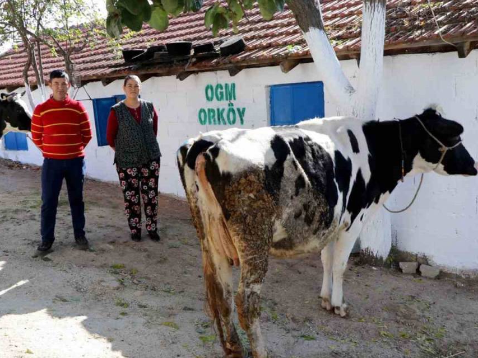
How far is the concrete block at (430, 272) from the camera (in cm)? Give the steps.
Edges: (418, 268), (440, 273)
Real size ≈ 23.6 cm
Size in pixels = √((440 − 418)² + (273 − 268)²) = 23 px
Focal length ≈ 570 px
Distance = focal length × real size / size in pixels = 570 × 23.6 / 23 = 584.9 cm
